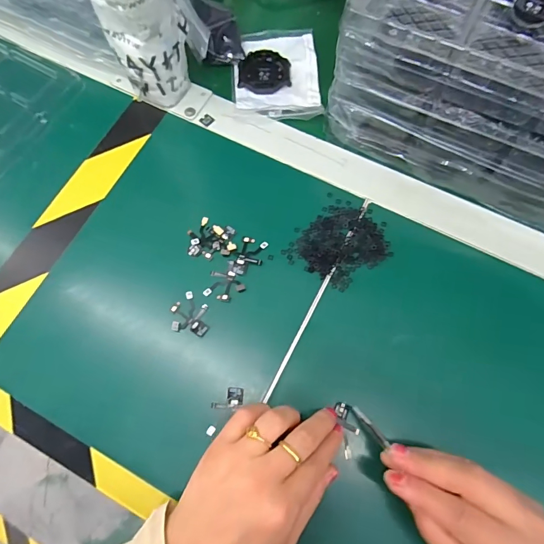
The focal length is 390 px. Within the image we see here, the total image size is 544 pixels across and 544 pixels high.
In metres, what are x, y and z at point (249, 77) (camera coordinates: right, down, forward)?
(-0.023, -0.203, 0.408)

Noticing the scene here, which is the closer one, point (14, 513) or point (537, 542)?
point (537, 542)

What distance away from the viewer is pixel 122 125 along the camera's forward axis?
387mm

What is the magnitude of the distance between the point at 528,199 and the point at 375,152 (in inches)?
5.35

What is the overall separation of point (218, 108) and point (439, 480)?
14.12 inches

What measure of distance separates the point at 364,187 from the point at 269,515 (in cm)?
26.6

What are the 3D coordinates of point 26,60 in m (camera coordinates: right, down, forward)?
(-0.256, -0.221, 0.407)

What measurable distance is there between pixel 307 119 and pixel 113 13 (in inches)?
7.16

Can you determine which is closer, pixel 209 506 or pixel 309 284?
pixel 209 506

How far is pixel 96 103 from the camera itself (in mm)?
397

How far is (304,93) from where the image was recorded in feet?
1.310

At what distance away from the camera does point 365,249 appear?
332 mm

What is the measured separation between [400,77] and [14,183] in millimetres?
355

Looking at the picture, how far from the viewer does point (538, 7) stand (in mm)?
293

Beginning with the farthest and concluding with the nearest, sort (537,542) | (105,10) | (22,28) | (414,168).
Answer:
1. (22,28)
2. (414,168)
3. (105,10)
4. (537,542)

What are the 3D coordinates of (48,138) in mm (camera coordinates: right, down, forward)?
(-218, -130, 379)

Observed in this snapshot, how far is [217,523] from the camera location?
0.226m

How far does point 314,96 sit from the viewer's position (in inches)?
15.60

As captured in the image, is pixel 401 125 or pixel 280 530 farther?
pixel 401 125

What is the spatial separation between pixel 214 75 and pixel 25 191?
0.228 meters

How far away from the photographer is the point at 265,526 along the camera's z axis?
0.219m

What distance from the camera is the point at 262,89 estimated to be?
0.402 meters

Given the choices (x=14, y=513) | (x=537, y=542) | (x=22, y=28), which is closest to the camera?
(x=537, y=542)
